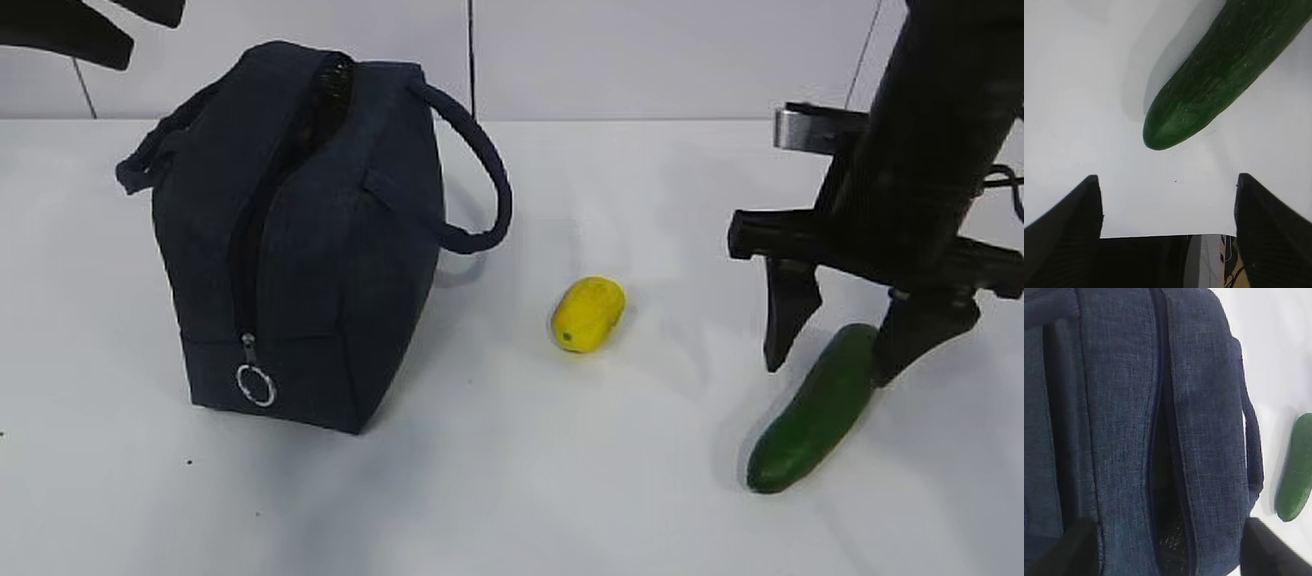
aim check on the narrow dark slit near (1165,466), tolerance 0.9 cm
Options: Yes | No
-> No
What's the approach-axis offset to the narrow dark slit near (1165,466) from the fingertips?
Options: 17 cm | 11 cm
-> 11 cm
